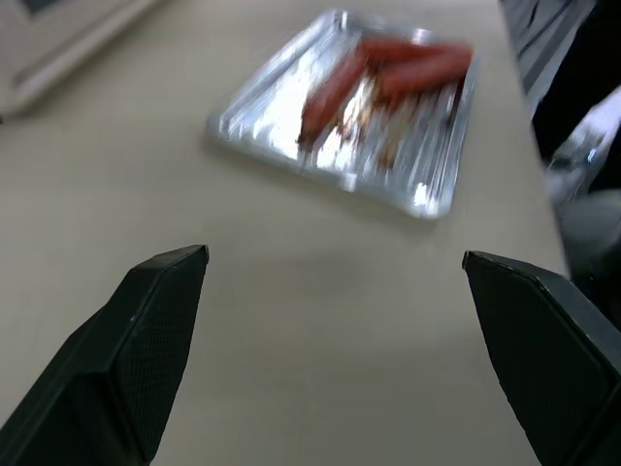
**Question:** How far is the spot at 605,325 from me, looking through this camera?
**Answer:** 6.3 centimetres

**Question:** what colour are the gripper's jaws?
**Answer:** black or very dark

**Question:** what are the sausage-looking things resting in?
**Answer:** they're in a shiny foil tray on the table.

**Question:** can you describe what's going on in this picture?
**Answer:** a gripper with two dark jaws is open above a pale tabletop. further back there's a shiny foil tray holding a few reddish sausage-like items, and part of a light-coloured object shows in the top left corner. some dark, cluttered stuff is visible past the table's edge on the right.

